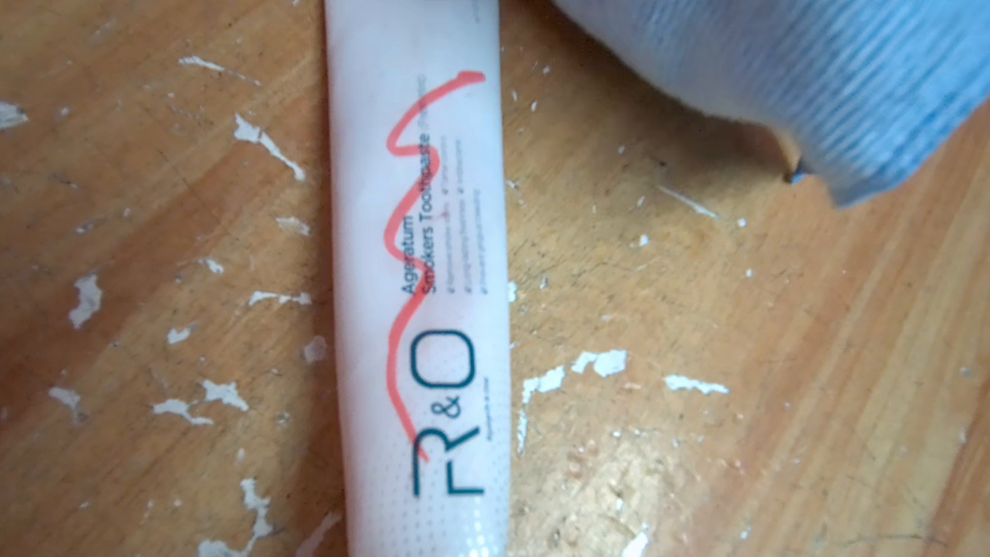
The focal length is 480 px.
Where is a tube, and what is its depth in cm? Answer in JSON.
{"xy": [412, 16], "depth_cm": 12.3}
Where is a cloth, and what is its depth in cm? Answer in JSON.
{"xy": [849, 41], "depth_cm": 8.7}
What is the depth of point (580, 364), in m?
0.12
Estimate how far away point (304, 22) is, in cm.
12.6
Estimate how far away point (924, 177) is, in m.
0.16
